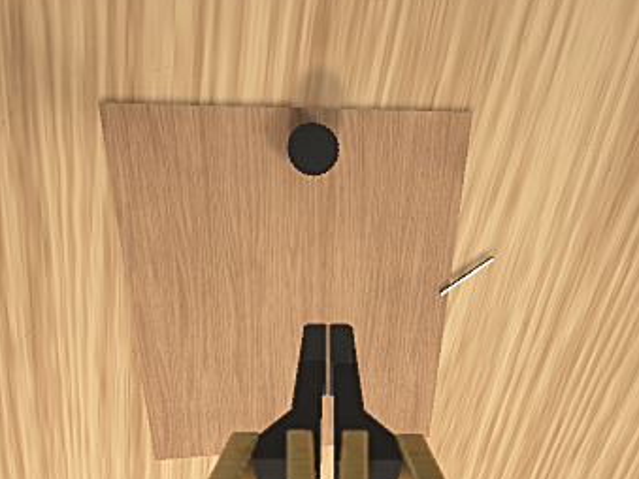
Operator: Okay, how far behind the cap at [313, 148] does point [238, 268] sit? Tell me briefly.
Robot: By about 0.041 meters.
Operator: How far does point [458, 332] lie from the point of view of this shot? Tell me briefly.
Robot: Depth: 0.333 meters.
Operator: distance the cap at [313, 148] and point [149, 283]
Answer in a sentence.
Robot: The distance is about 0.158 meters.
Operator: Between point [149, 283] and point [585, 281], which is further from where the shot was taken? Answer in a sentence.
Robot: Point [585, 281] lies farther out.
